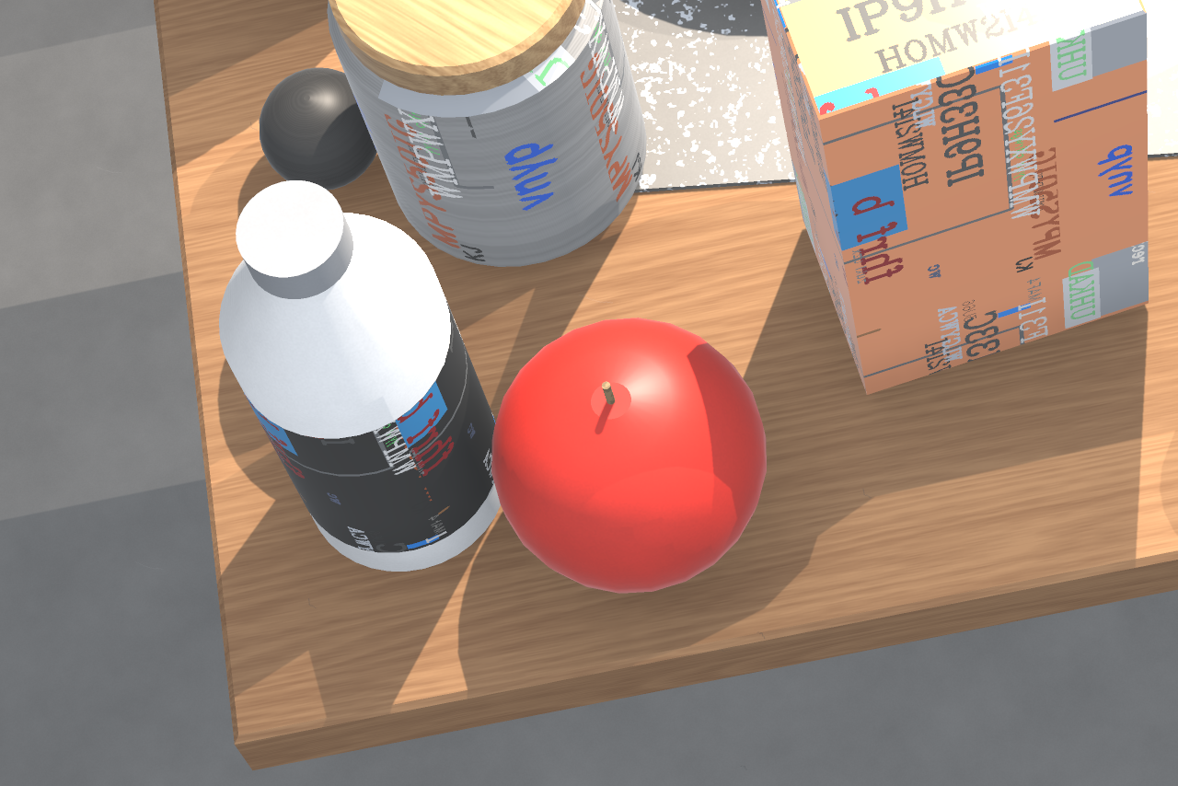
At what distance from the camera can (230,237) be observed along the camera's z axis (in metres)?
1.132

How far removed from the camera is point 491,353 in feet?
3.606

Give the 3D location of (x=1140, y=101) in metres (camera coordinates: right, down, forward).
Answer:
(0.153, -0.081, 0.959)

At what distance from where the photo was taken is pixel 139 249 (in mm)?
1965

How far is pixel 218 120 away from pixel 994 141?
1.012 ft

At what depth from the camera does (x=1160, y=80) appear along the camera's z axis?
110.4 cm

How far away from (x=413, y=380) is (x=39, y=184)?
1.062 meters

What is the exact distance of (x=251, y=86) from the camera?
45.54 inches

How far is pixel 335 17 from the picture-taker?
3.339ft

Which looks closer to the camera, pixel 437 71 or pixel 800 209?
pixel 437 71

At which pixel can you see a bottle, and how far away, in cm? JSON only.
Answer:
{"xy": [359, 379], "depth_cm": 96.4}

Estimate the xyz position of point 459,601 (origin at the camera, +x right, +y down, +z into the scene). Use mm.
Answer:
(-40, 64, 1064)

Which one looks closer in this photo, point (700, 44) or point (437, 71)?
point (437, 71)

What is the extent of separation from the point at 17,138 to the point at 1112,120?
1154mm

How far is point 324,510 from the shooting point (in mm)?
1041

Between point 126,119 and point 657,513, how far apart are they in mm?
1066

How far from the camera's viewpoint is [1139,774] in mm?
1744

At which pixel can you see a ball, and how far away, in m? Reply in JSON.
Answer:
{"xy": [316, 130], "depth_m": 1.102}

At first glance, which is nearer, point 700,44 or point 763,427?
point 763,427
